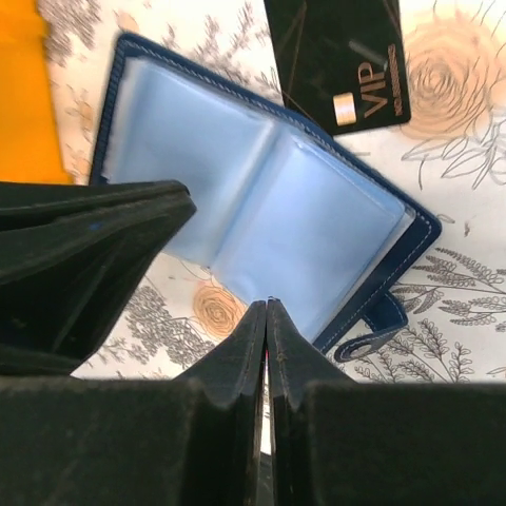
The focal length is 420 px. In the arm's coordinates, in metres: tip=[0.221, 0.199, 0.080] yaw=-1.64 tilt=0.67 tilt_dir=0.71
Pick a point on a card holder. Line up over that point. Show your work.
Card holder: at (296, 224)
Spot straight below the gripper: (324, 259)
Offset right in the picture ~ -0.015 m
Offset up in the picture ~ 0.015 m
Picture right, in the arm's axes = (cos(yaw), sin(yaw)) = (cos(-1.64), sin(-1.64)) = (-0.069, -0.998)
Picture up, in the arm's axes = (-sin(yaw), cos(yaw)) = (0.998, -0.069)
Move = offset right * picture right + offset up * picture up = -0.015 * (-0.069, -0.998) + 0.015 * (0.998, -0.069) = (0.016, 0.014) m
New position = tip + move = (0.221, 0.199) + (0.016, 0.014) = (0.237, 0.213) m
Distance to move = sqrt(0.016**2 + 0.014**2) = 0.021 m
Already lined up (within 0.02 m)? 0.021 >= 0.02, so no
